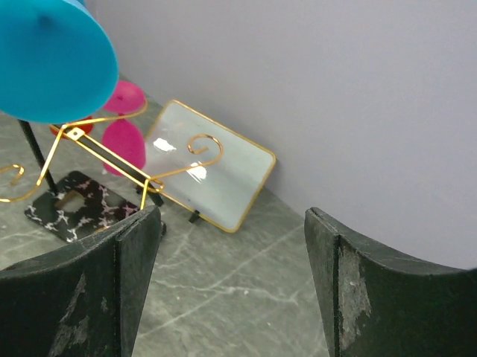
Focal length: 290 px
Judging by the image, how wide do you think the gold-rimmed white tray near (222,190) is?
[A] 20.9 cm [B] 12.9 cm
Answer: [A] 20.9 cm
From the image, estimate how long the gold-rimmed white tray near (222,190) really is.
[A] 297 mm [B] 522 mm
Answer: [A] 297 mm
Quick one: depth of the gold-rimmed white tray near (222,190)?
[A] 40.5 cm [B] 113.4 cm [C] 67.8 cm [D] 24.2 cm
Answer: [C] 67.8 cm
